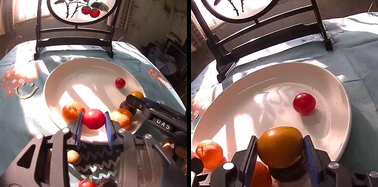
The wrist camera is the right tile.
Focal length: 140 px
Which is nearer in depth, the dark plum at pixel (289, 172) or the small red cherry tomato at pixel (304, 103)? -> dark plum
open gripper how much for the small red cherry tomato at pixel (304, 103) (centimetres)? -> 3.1
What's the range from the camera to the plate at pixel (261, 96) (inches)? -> 10.2
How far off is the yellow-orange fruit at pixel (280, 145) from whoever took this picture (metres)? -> 0.102
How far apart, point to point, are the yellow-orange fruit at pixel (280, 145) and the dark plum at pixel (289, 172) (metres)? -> 0.036
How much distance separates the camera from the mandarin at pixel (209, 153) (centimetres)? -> 16.3
